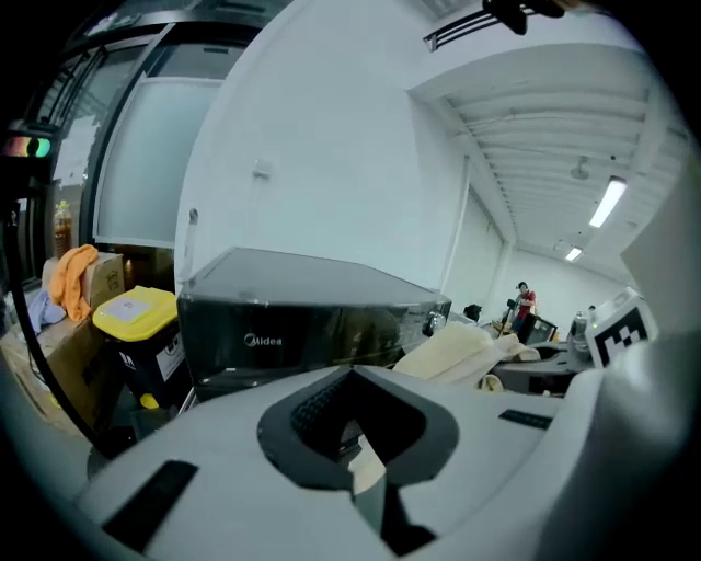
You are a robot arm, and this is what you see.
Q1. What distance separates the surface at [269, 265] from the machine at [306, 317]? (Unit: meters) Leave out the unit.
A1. 0.225

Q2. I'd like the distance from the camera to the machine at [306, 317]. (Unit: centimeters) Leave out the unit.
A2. 20.2

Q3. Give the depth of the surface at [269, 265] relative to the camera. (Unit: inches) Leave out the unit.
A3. 14.3

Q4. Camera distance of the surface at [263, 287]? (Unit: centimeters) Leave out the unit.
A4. 21.9

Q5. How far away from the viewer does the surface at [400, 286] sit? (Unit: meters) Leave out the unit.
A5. 0.453

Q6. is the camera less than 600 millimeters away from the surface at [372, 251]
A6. No.

